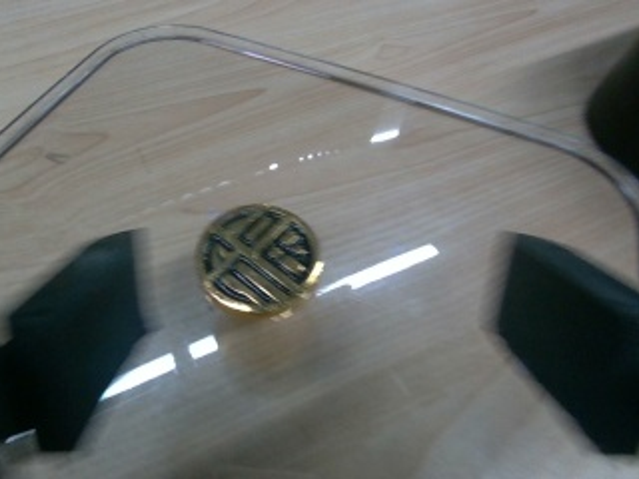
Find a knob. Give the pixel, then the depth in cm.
(262, 258), 11.2 centimeters
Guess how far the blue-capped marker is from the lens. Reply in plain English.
The camera can't see the blue-capped marker from here.
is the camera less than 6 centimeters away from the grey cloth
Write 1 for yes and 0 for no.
I don't see a grey cloth.
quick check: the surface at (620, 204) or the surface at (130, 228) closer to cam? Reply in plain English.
That would be the surface at (130, 228).
